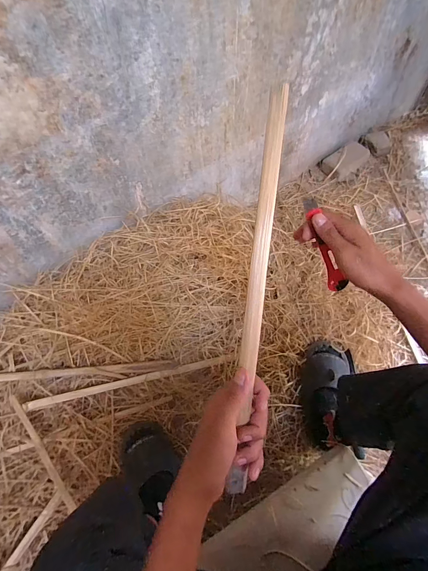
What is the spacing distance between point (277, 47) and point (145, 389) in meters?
0.981

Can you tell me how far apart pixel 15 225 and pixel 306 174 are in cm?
108.1

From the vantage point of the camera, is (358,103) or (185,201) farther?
(358,103)

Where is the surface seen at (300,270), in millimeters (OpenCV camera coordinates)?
(296, -52, 1005)

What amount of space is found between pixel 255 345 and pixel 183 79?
2.133 feet

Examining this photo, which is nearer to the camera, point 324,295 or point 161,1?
point 161,1

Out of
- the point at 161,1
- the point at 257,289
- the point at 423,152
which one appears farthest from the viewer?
the point at 423,152

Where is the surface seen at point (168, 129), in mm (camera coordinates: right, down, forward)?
(-115, -401, 747)

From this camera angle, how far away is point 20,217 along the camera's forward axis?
2.281 feet

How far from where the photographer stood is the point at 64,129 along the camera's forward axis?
1.994ft

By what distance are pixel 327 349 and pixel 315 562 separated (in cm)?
46.5

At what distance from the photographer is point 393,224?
3.736 feet

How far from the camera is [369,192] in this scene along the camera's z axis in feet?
3.985

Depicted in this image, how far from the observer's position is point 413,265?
1061 mm

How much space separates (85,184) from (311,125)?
0.829m

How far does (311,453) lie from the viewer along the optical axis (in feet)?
2.610

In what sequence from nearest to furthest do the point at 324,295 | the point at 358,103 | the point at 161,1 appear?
the point at 161,1 < the point at 324,295 < the point at 358,103

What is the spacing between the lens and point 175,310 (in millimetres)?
900

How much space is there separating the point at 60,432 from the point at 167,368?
1.022 ft

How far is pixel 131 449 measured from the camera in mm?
807

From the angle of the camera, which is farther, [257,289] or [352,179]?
[352,179]

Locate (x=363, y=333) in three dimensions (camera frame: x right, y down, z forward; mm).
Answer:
(450, 142, 888)

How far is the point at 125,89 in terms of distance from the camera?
61.8 centimetres
